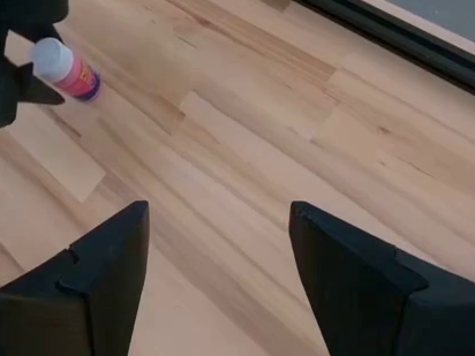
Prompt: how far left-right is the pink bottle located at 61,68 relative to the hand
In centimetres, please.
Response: left: 13.3

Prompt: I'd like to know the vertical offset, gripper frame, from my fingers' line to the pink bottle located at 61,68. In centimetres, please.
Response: up: 0.4

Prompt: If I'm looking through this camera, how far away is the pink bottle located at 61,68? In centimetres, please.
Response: 35.7

